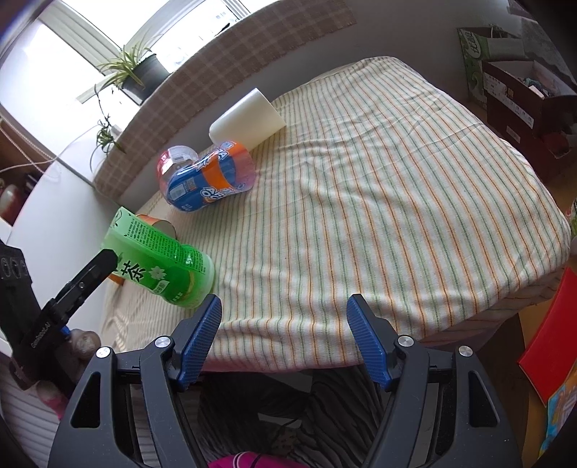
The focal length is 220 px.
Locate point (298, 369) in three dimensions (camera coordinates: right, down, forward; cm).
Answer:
(1.0, 9.2, 13.8)

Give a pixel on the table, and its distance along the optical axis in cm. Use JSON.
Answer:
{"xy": [378, 180], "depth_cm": 16.6}

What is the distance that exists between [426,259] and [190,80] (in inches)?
21.61

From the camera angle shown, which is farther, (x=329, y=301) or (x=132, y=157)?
(x=132, y=157)

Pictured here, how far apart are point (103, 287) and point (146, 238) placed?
2.005 ft

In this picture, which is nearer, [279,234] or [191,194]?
[279,234]

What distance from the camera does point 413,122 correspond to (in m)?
0.17

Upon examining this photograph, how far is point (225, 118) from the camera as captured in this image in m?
0.26

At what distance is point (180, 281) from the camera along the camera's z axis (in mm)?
183

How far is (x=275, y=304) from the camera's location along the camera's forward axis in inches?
6.62

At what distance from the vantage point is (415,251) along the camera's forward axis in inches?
5.00

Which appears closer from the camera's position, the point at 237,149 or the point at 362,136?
the point at 362,136

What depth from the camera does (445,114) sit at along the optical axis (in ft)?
0.50

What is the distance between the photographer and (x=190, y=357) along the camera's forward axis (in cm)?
6.9

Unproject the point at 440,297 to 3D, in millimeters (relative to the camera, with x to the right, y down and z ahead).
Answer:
(92, 34, 104)

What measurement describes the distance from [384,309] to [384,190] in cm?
8.9

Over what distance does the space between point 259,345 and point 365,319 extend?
0.328 feet

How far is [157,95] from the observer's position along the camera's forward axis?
38.9 centimetres
